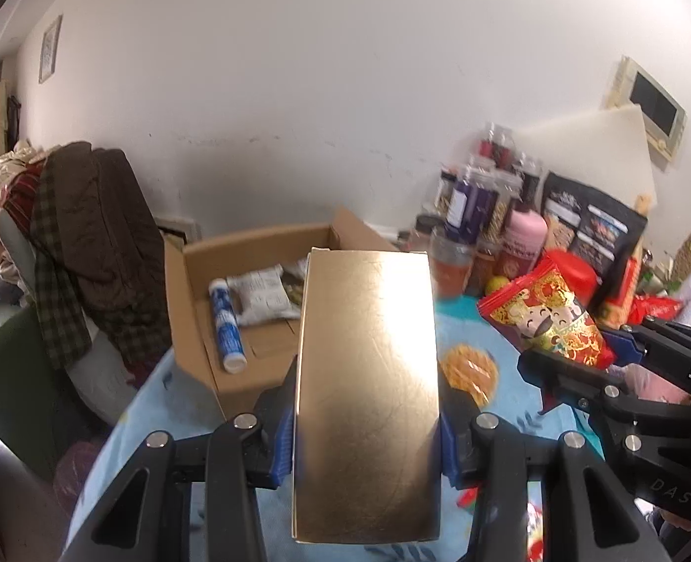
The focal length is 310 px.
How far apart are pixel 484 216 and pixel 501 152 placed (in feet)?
0.59

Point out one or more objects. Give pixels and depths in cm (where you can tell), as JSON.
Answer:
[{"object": "blue flowered tablecloth", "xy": [508, 415]}, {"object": "shiny gold box", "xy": [367, 395], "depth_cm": 8.7}]

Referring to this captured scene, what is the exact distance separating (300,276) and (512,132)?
48.0 centimetres

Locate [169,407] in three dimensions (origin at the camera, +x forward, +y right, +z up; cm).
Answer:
(26.5, -19.1, -13.4)

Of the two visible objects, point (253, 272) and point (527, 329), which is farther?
point (253, 272)

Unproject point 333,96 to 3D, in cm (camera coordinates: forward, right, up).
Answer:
(57.1, -3.1, 39.9)

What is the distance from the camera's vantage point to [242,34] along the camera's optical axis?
1.739 feet

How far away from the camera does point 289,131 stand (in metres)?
0.64

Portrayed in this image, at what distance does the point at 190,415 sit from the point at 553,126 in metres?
0.75

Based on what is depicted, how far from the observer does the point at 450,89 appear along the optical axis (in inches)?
19.37

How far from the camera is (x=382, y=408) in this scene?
0.09 metres

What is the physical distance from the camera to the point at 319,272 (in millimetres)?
107

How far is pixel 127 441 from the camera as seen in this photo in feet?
0.71

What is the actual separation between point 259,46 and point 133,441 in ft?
2.57

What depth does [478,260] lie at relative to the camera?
48.9 cm

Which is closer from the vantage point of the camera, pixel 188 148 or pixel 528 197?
pixel 528 197

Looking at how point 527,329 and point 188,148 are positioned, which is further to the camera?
point 188,148

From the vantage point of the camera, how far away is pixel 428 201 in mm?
629
